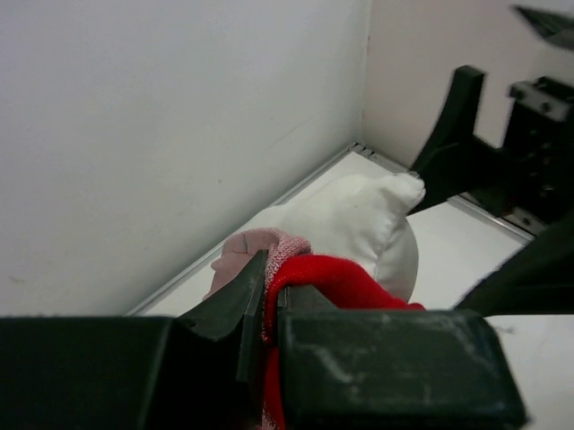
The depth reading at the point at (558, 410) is 569 mm.
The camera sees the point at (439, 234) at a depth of 805 mm.
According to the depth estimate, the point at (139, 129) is 542 mm from the camera.
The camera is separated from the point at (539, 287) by 190 mm.
